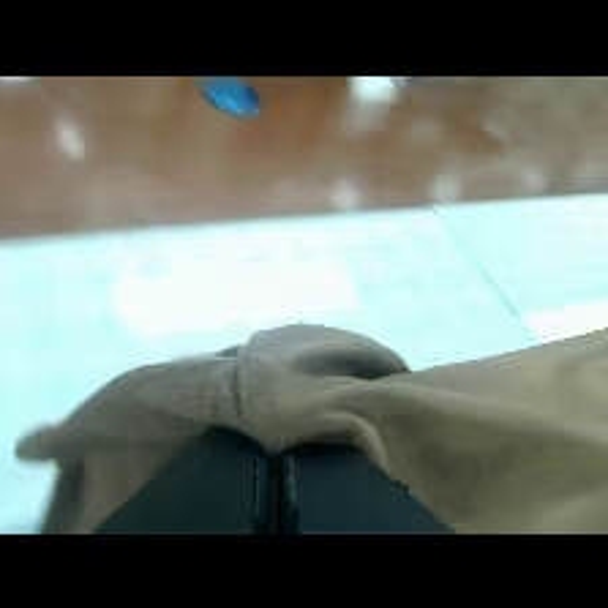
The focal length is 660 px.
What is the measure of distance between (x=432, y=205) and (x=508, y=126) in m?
0.45

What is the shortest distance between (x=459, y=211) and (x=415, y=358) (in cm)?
39.2

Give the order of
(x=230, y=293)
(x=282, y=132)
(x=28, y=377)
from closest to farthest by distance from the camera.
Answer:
(x=28, y=377), (x=230, y=293), (x=282, y=132)

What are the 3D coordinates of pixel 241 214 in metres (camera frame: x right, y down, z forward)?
(-0.094, -0.135, 0.983)

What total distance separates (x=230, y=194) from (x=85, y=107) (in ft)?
0.88

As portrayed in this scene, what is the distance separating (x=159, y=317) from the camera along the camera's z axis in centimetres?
80.4

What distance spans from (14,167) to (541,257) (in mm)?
882

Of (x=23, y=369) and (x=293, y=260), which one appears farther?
(x=293, y=260)

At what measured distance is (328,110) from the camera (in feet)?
4.17

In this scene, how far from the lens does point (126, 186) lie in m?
0.94

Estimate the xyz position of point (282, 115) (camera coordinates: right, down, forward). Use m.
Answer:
(-0.040, -0.344, 1.200)

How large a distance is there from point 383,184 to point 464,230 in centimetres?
16.5

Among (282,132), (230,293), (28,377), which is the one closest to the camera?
(28,377)

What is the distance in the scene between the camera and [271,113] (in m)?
1.20

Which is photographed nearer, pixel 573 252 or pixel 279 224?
pixel 279 224

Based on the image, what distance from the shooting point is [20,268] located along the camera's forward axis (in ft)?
2.54

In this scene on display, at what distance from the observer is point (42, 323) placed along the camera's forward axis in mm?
738

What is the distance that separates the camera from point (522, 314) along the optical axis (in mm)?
1065

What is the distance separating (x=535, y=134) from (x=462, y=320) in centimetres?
71.1

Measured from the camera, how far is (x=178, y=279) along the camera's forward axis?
856 mm

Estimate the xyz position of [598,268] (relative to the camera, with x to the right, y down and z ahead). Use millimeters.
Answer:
(546, -66, 1236)

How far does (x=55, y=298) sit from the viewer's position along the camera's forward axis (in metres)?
0.77

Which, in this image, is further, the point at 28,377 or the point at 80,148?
the point at 80,148
